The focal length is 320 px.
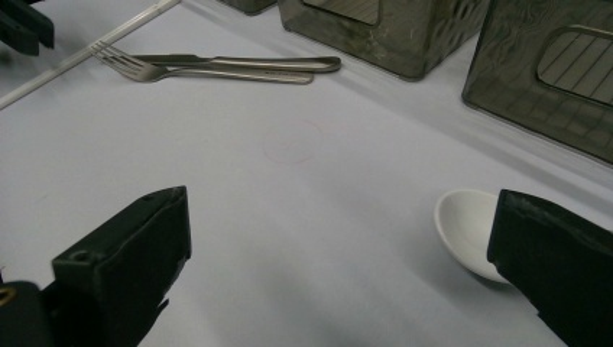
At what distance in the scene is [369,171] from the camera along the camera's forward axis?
17.9 cm

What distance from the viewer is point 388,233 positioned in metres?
0.154

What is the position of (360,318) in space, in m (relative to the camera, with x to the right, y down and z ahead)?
(0.023, 0.061, 0.132)

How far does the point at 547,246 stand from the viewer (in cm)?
6.9

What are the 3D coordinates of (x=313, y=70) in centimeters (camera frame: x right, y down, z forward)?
(0.5, -7.9, 24.1)

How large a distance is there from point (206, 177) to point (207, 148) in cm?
2.5

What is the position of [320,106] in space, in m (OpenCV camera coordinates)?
(0.010, -0.047, 0.220)

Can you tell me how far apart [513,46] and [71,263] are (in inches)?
7.88

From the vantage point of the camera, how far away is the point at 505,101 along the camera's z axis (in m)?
0.182

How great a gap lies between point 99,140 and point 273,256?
167 mm

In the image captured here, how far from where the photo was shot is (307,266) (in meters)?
0.149

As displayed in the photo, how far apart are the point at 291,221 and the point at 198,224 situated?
51 mm

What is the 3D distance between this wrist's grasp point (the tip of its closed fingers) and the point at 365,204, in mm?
59

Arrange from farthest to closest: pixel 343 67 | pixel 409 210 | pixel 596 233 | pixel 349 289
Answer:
pixel 343 67, pixel 409 210, pixel 349 289, pixel 596 233

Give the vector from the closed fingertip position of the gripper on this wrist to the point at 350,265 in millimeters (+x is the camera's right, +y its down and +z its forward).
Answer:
(12, 36, 34)

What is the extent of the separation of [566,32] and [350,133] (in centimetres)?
11.4

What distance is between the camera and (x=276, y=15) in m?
0.315

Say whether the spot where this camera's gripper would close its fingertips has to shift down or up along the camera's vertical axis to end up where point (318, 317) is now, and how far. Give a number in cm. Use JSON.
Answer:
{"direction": "down", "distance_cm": 5.5}

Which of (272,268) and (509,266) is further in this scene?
(272,268)

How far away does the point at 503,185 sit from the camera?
163mm

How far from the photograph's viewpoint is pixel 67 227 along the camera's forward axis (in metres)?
0.183

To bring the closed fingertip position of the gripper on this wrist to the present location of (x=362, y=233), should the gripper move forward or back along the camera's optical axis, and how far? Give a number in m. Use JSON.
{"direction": "forward", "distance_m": 0.044}

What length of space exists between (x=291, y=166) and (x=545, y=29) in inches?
5.66

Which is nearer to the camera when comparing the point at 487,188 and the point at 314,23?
the point at 487,188

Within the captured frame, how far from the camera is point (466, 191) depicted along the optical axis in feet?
0.476

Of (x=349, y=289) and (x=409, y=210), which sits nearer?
(x=349, y=289)

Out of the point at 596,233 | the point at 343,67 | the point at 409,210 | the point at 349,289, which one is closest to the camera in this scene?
the point at 596,233
